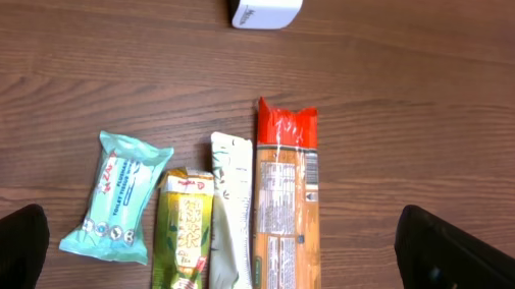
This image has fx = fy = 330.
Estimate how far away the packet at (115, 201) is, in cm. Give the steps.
True span ~ 12.7 cm
Edges: (102, 258), (130, 138)
Span in pixels = sqrt((130 - 102)**2 + (258 - 138)**2) = 123 px
Distance = focal length * true span / span in pixels = 330 * 12.7 / 123 = 34.1 cm
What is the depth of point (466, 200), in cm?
50.6
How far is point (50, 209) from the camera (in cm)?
34.7
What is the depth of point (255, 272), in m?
0.370
